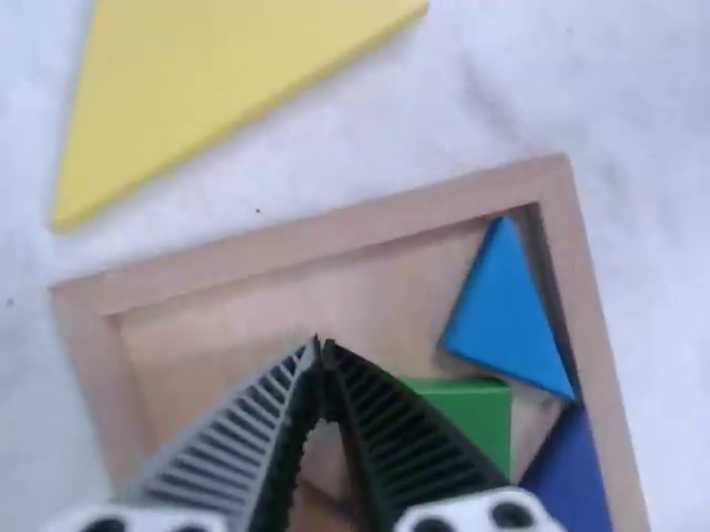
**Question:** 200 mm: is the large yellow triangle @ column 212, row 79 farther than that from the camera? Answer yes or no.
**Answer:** no

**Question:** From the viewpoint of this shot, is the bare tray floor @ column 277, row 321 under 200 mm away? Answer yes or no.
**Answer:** yes

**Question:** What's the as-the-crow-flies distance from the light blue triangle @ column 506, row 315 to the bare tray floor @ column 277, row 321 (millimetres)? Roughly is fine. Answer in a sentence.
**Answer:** The segment joining the light blue triangle @ column 506, row 315 and the bare tray floor @ column 277, row 321 has a length of 54 mm.

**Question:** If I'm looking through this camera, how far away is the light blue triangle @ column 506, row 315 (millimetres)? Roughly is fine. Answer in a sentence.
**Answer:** The light blue triangle @ column 506, row 315 appears at a camera distance of 118 mm.

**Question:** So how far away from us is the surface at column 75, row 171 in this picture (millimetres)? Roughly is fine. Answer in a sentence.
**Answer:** The camera's distance to the surface at column 75, row 171 comes out to 108 mm.

